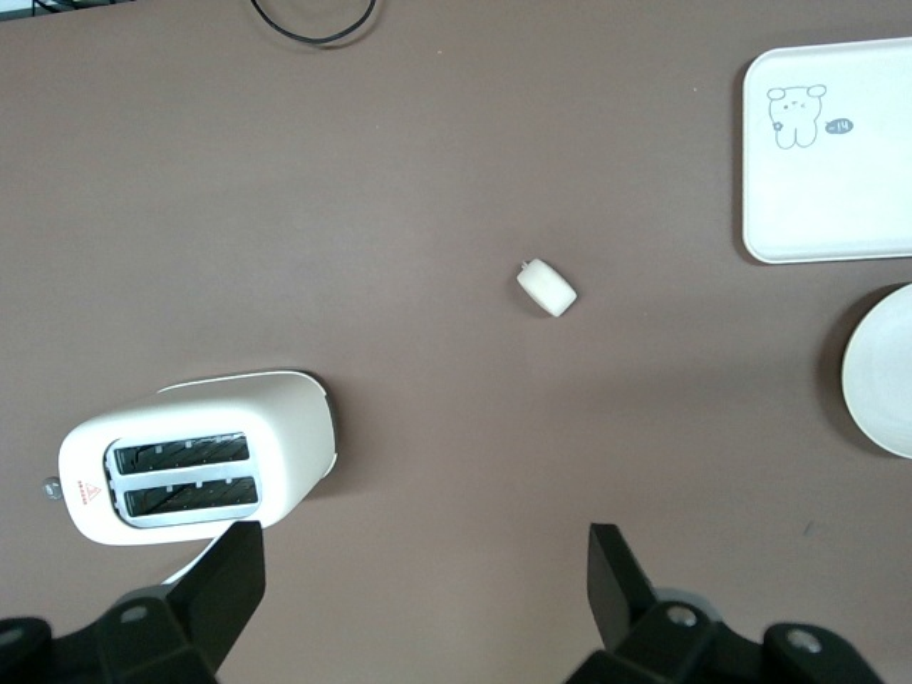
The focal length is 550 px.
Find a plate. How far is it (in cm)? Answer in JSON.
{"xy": [878, 352], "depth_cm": 60.4}
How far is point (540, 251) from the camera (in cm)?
61.4
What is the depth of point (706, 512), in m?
0.637
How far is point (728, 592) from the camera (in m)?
0.647
